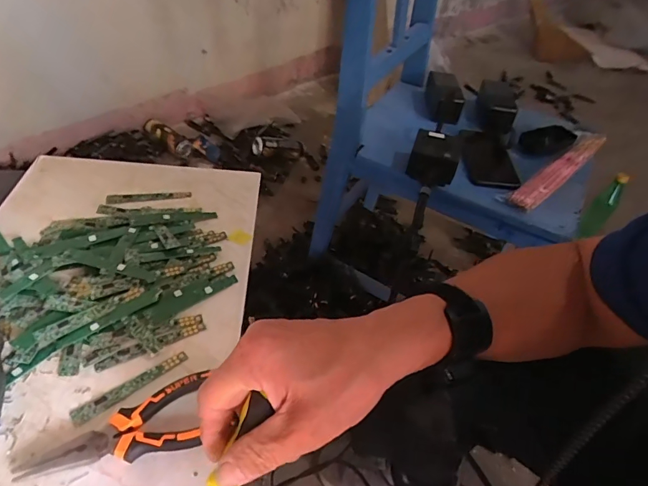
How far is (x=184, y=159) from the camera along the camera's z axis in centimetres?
120.0

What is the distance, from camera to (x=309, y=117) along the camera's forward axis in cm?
130.8

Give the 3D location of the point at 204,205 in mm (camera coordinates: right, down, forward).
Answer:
(-151, -47, 536)

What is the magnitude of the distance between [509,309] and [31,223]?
1.620ft

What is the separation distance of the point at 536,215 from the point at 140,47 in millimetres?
1005

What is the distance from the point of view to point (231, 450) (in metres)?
0.229

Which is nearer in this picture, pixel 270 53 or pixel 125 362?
pixel 125 362

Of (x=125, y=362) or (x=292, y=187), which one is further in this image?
(x=292, y=187)

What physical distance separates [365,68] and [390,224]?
0.516 metres

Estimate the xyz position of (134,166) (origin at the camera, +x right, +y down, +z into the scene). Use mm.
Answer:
(-248, -100, 558)

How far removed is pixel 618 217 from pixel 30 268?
1.401m

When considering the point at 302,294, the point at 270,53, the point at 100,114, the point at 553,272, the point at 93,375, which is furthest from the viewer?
the point at 270,53

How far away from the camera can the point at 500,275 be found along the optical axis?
0.324 m

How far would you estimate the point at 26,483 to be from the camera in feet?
0.977

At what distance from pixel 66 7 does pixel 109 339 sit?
909 millimetres

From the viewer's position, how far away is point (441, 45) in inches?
50.78

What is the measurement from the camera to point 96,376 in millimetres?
363

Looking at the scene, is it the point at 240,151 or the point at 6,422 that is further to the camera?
the point at 240,151

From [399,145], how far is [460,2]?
0.793 metres

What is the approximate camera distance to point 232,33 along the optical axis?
46.62 inches

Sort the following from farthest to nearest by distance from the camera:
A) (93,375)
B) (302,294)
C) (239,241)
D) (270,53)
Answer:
(270,53) > (302,294) > (239,241) > (93,375)

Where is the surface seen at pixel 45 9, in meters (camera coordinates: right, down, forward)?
(-0.600, -0.501, 0.925)

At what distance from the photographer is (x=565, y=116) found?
1.324m
